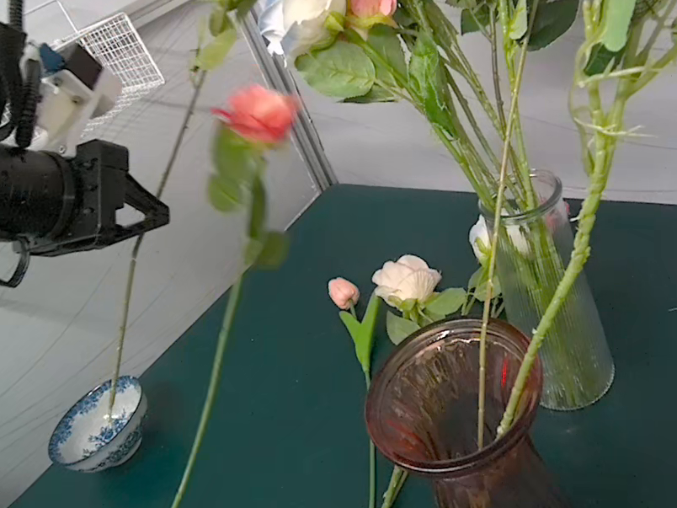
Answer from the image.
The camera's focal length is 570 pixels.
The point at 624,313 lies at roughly 57.4 cm from the camera.
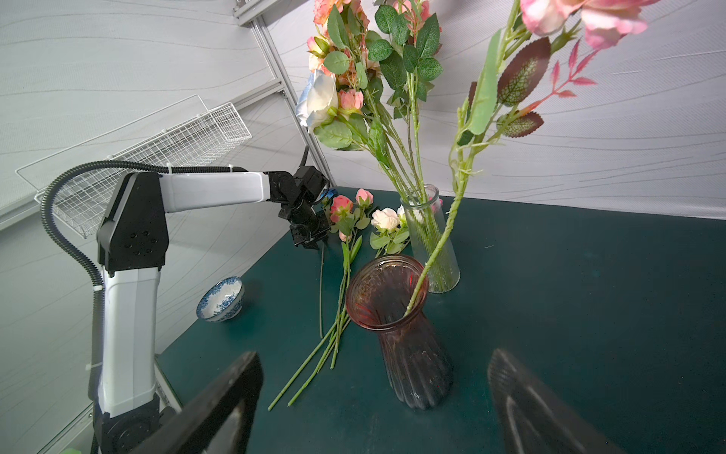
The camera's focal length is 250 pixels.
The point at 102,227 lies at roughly 33.4 cm from the camera.
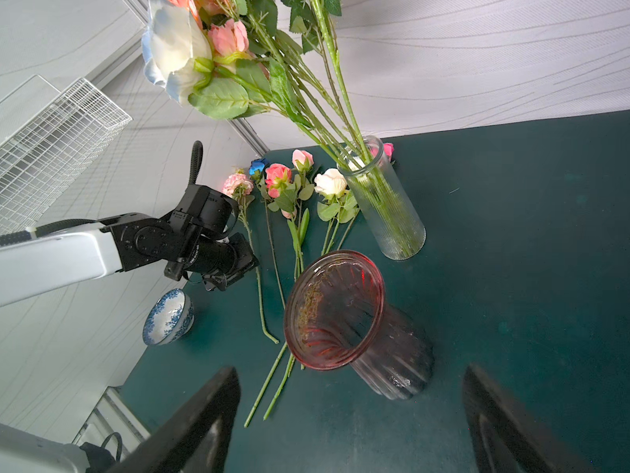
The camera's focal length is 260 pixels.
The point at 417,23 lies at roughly 45.5 cm from the camera.
